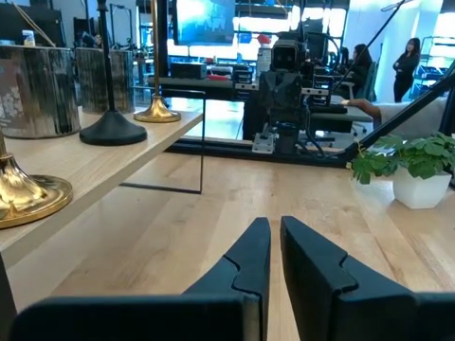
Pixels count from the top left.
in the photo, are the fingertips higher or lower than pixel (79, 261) higher
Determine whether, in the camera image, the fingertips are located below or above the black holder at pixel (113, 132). below
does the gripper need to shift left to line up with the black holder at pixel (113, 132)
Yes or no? yes
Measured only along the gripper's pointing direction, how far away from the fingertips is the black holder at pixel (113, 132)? roughly 211 mm
